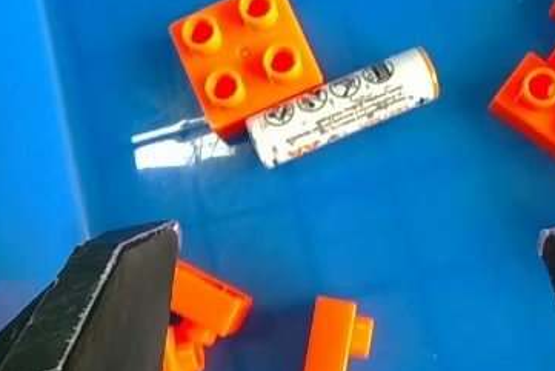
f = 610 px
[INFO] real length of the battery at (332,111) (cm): 4.7
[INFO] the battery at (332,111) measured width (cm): 1.3
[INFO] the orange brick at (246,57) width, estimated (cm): 2.9
